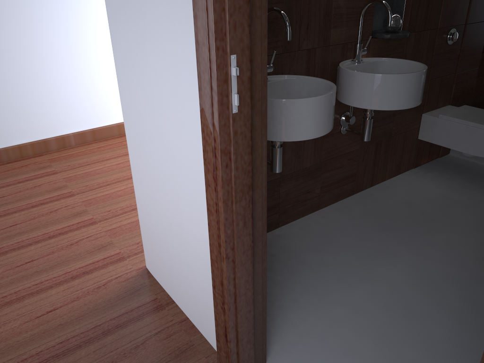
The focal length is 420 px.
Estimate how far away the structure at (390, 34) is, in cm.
233.5
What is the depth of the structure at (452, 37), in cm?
268.1
